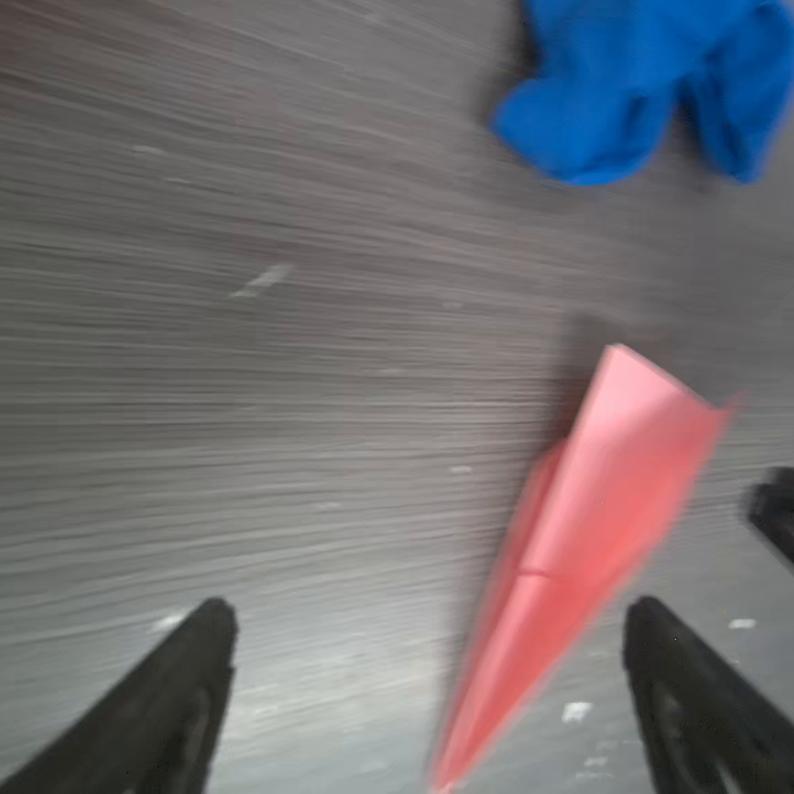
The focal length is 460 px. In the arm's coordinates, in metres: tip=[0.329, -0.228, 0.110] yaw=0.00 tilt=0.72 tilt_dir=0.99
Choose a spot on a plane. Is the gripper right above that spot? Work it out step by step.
Plane: pixel (592, 535)
Where the gripper would land: (311, 535)
Gap right in the image ≈ 0.139 m
Gap up in the image ≈ -0.012 m
Image right, in the arm's axes = (cos(yaw), sin(yaw)) = (cos(0.00), sin(0.00)) = (1.000, 0.000)
Image up, in the arm's axes = (-sin(yaw), cos(yaw)) = (0.000, 1.000)
Move = gap right × image right + gap up × image up = 0.139 × (1.000, 0.000) + (-0.012) × (0.000, 1.000) = (0.139, -0.012) m
Target = tip + move = (0.329, -0.228) + (0.139, -0.012) = (0.468, -0.240) m
Length of the move = √(0.139² + (-0.012)²) = 0.140 m
Lined up (within 0.02 m)? 0.140 ≥ 0.02, so no
